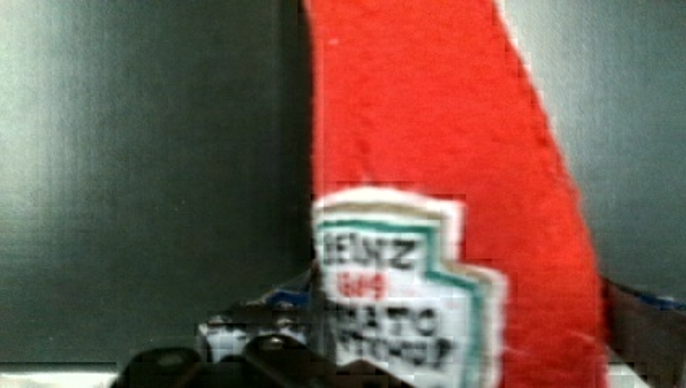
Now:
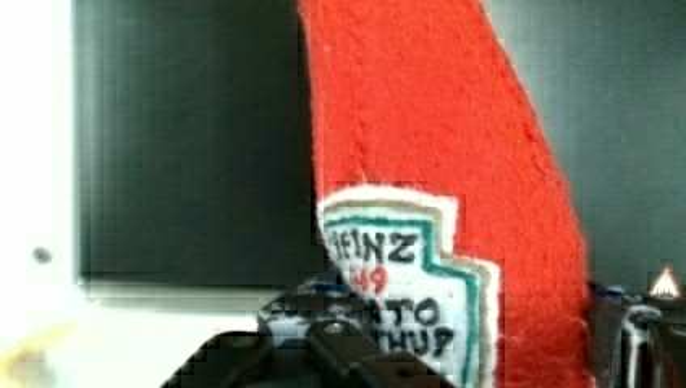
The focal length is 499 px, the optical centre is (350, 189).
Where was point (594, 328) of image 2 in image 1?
on the gripper
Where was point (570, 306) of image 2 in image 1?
moved
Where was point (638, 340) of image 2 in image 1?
moved
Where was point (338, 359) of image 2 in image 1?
on the gripper
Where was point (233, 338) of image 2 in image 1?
on the gripper
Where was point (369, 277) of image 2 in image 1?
moved
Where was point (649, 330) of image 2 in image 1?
on the gripper
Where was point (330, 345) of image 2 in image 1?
on the gripper
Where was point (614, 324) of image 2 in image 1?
on the gripper
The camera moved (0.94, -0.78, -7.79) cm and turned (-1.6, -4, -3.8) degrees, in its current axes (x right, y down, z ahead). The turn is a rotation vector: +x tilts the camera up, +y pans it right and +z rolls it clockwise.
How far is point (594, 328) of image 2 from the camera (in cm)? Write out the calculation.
Match in image 1: it moves with the camera, so can't triangulate
Estimated depth ≈ 13.7 cm
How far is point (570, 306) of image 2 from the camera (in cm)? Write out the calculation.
Match in image 1: it moved, so can't triangulate
Estimated depth ≈ 13.8 cm
